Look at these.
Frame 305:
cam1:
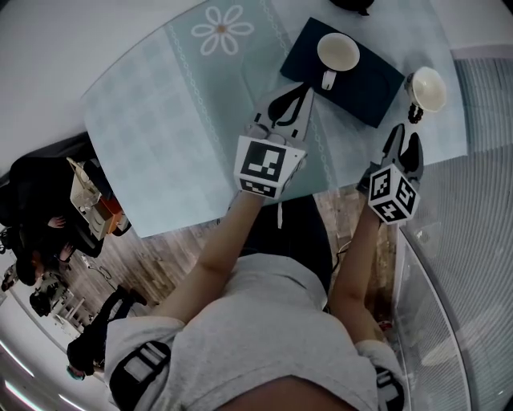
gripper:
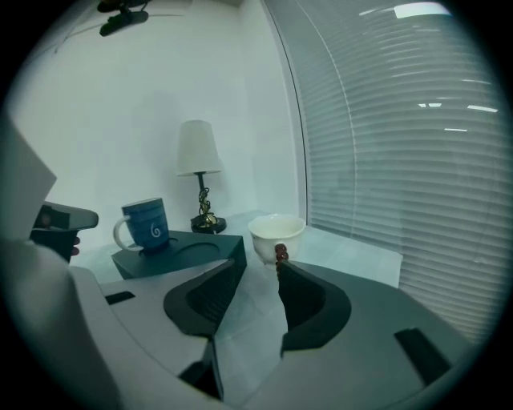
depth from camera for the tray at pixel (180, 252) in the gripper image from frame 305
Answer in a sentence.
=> From the look of it, the tray at pixel (180, 252) in the gripper image from frame 305 is 0.17 m from the camera.
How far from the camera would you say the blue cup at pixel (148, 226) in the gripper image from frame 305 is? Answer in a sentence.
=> The distance from the camera to the blue cup at pixel (148, 226) in the gripper image from frame 305 is 0.15 m.
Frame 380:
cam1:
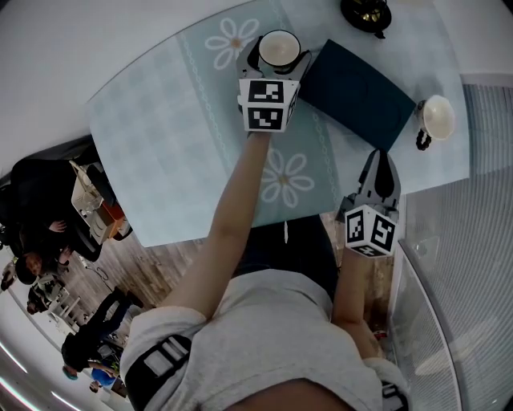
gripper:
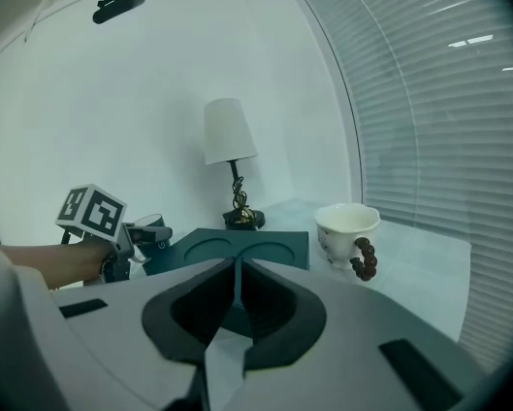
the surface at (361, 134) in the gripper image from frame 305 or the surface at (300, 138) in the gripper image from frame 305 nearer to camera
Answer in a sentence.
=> The surface at (361, 134) in the gripper image from frame 305 and the surface at (300, 138) in the gripper image from frame 305 differ in depth, and the closer of them is the surface at (361, 134) in the gripper image from frame 305.
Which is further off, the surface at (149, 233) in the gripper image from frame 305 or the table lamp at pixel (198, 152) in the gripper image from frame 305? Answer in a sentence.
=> Between the surface at (149, 233) in the gripper image from frame 305 and the table lamp at pixel (198, 152) in the gripper image from frame 305, the object deeper in the scene is the table lamp at pixel (198, 152) in the gripper image from frame 305.
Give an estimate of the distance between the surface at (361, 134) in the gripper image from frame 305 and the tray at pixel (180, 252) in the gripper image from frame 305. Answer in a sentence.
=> The straight-line distance between the surface at (361, 134) in the gripper image from frame 305 and the tray at pixel (180, 252) in the gripper image from frame 305 is 0.48 m.
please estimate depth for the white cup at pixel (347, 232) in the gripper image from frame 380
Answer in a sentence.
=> The z-distance from the camera to the white cup at pixel (347, 232) in the gripper image from frame 380 is 0.18 m.
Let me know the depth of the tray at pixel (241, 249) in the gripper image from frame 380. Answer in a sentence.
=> The depth of the tray at pixel (241, 249) in the gripper image from frame 380 is 0.22 m.
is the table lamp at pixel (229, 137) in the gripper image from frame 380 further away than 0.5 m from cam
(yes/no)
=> No
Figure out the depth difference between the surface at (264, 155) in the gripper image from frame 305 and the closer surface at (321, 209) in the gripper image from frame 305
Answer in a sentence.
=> Relative to the camera, the surface at (264, 155) in the gripper image from frame 305 is deeper than the surface at (321, 209) in the gripper image from frame 305 by 0.14 m.
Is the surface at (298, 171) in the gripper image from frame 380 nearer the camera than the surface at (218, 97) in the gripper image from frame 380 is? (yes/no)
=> No
